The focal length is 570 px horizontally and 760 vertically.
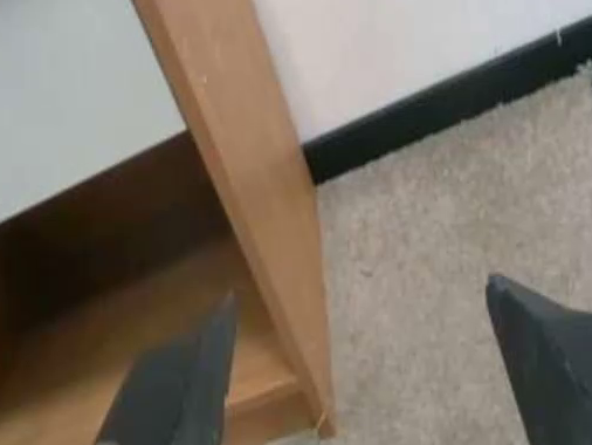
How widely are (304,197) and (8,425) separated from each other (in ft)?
1.281

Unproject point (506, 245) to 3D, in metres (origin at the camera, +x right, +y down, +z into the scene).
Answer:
(0.231, 0.019, 0.614)

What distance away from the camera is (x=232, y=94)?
0.488 m

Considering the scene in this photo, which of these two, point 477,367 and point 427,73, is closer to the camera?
point 477,367

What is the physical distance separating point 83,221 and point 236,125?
0.404 metres

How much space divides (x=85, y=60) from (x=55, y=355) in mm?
393

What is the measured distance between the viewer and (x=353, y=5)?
706 millimetres

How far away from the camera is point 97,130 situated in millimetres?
403

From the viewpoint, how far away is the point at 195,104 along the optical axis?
1.307ft

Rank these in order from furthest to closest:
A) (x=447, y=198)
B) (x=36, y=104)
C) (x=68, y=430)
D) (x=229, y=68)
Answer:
(x=447, y=198)
(x=68, y=430)
(x=229, y=68)
(x=36, y=104)

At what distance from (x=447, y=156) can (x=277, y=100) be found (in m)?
0.229

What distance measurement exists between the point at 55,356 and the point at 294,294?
327 millimetres

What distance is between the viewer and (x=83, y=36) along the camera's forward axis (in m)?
0.371

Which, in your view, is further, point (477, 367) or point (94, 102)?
point (477, 367)

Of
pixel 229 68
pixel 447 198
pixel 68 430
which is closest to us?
pixel 229 68

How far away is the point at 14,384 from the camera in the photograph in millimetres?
678

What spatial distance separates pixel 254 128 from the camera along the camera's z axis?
53.9 cm

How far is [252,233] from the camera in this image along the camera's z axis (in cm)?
45.0

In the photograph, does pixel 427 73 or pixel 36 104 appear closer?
pixel 36 104

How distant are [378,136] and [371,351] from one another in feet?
0.882

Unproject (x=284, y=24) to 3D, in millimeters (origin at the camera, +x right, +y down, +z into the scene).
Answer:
(-13, -181, 712)

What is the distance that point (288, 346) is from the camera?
50.8cm

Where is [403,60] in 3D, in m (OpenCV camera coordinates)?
(0.139, -0.156, 0.742)
